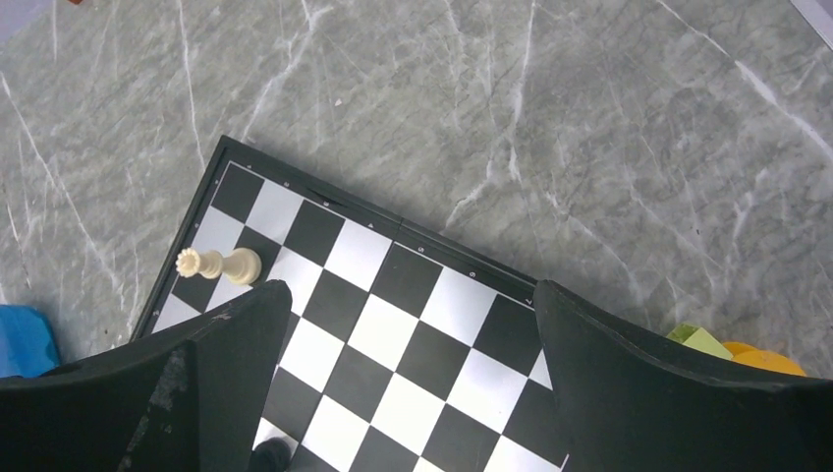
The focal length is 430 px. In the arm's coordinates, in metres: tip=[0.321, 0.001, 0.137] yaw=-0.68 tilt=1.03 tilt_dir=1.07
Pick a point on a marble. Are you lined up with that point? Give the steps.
Marble: pixel (597, 133)
Spot straight below the gripper: (469, 289)
Offset right in the image ≈ 0.078 m
Offset up in the image ≈ 0.096 m
Image right, in the arm's axes = (cos(yaw), sin(yaw)) = (cos(-0.68), sin(-0.68)) = (0.778, -0.629)
Image up, in the arm's axes = (-sin(yaw), cos(yaw)) = (0.629, 0.778)
Move = offset right × image right + offset up × image up = 0.078 × (0.778, -0.629) + 0.096 × (0.629, 0.778) = (0.121, 0.026) m
Target = tip + move = (0.321, 0.001) + (0.121, 0.026) = (0.442, 0.027) m
Distance to move = √(0.121² + 0.026²) = 0.124 m
Lined up (within 0.02 m)? 0.124 ≥ 0.02, so no
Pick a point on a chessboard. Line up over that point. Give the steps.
Chessboard: pixel (412, 388)
Spot straight below the gripper: (469, 289)
Offset right in the image ≈ -0.036 m
Offset up in the image ≈ -0.059 m
Image right, in the arm's axes = (cos(yaw), sin(yaw)) = (cos(-0.68), sin(-0.68)) = (0.778, -0.629)
Image up, in the arm's axes = (-sin(yaw), cos(yaw)) = (0.629, 0.778)
Move = offset right × image right + offset up × image up = -0.036 × (0.778, -0.629) + (-0.059) × (0.629, 0.778) = (-0.065, -0.023) m
Target = tip + move = (0.321, 0.001) + (-0.065, -0.023) = (0.256, -0.022) m
Distance to move = √((-0.065)² + (-0.023)²) = 0.069 m
Already lined up (within 0.02 m)? 0.069 ≥ 0.02, so no
